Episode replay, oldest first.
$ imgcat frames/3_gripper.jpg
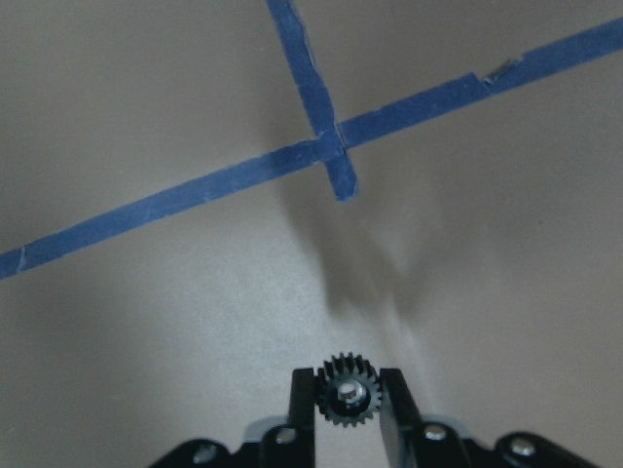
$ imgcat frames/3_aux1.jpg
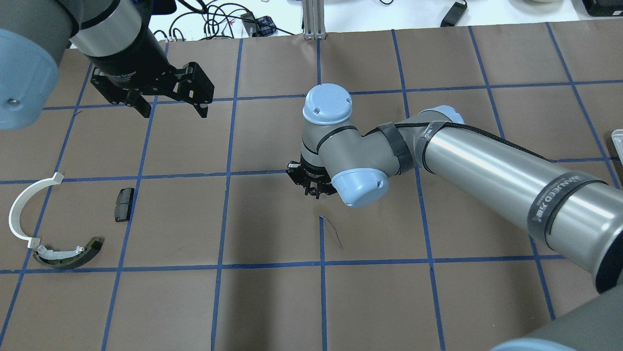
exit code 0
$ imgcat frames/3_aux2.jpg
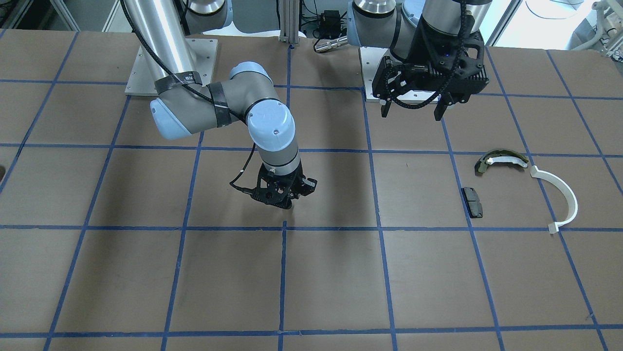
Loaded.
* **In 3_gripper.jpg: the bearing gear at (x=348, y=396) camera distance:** 0.15 m.
